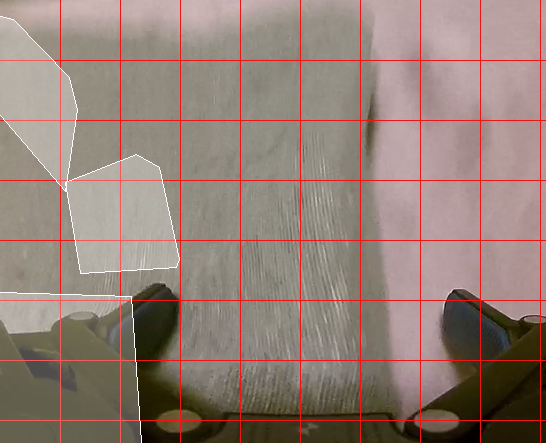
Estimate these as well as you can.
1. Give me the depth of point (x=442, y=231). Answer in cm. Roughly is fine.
20
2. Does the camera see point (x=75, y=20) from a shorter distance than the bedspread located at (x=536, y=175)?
no
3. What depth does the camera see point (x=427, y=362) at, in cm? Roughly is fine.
16
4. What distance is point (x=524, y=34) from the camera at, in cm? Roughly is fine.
33
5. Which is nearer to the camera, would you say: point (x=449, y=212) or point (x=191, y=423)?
point (x=191, y=423)
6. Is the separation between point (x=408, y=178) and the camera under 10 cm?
no
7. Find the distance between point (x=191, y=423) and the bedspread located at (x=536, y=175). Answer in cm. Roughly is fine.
24
